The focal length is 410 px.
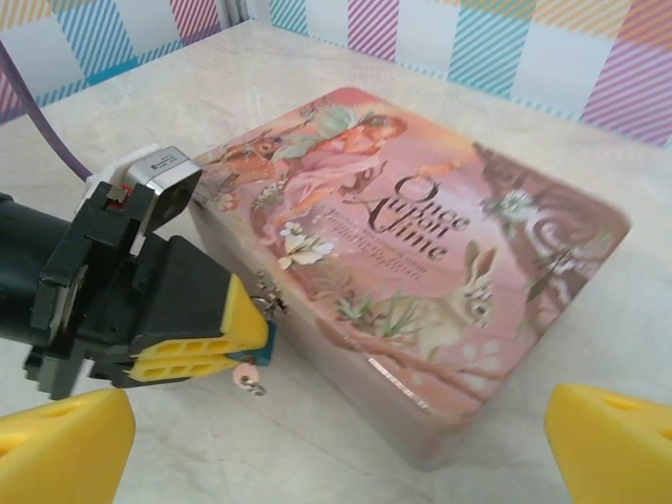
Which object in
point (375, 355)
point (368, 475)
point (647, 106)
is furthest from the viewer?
point (647, 106)

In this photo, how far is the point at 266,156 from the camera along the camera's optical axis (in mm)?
293

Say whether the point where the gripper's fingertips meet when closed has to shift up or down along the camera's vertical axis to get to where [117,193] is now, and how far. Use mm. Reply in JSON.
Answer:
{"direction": "up", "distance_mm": 61}

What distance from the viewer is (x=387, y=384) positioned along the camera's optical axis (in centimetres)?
17.9

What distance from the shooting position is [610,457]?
0.242 ft

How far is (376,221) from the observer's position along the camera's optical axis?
247mm

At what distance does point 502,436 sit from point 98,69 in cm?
71.9

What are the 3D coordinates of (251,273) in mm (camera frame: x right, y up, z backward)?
(-48, -12, -248)

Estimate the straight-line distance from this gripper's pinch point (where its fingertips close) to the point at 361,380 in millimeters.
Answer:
111

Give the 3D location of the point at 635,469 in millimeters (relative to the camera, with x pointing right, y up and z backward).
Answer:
(50, -36, -68)

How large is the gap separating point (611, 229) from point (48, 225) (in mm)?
285

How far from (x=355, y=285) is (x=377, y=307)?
0.018 meters

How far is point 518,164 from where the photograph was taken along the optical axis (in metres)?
0.275

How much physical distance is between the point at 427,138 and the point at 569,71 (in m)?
0.277

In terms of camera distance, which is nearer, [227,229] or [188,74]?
[227,229]

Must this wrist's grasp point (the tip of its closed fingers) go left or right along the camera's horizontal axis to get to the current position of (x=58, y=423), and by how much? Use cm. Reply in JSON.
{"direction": "left", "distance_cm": 5.1}

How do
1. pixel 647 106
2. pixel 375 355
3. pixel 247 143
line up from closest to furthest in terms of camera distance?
1. pixel 375 355
2. pixel 247 143
3. pixel 647 106

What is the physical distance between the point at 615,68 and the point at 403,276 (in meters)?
0.390

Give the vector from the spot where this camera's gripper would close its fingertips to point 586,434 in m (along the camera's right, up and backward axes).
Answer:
(0.049, 0.000, 0.013)

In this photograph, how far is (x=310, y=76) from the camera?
559 millimetres

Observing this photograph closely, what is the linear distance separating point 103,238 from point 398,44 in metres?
0.536

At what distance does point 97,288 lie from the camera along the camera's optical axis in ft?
0.578

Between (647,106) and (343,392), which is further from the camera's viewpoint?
(647,106)

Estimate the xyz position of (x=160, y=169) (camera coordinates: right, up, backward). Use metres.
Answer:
(-0.091, 0.045, -0.218)

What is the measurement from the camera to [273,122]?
1.053 ft

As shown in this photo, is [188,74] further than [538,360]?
Yes

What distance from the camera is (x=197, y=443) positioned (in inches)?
9.78
